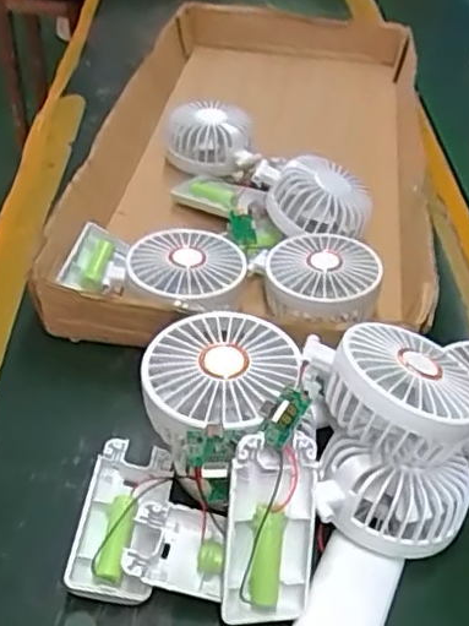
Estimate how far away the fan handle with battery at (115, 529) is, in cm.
38.9
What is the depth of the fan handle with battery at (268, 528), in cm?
35.3
